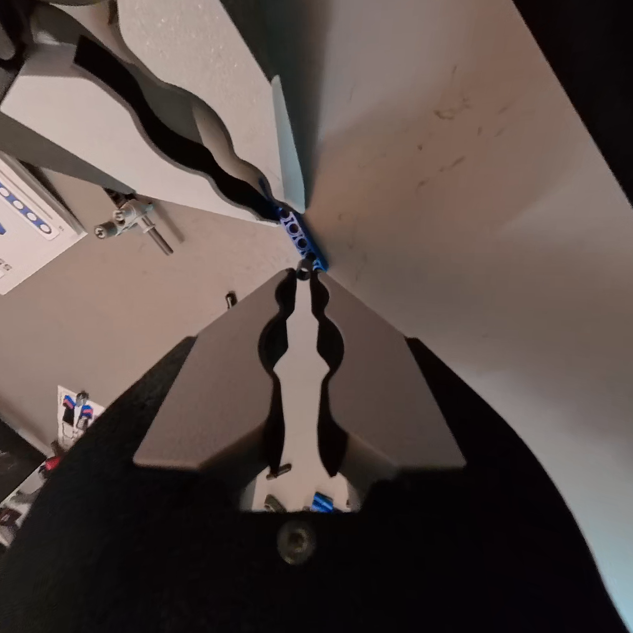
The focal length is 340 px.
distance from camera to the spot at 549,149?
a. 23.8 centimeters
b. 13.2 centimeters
b.
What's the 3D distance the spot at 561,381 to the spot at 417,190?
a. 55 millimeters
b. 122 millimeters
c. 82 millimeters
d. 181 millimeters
b.
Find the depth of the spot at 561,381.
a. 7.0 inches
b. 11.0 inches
a.
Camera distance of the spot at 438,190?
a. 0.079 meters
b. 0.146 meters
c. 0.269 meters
b.
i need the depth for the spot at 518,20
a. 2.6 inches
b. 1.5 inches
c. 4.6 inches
c.
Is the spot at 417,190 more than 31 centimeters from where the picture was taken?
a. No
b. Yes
a.
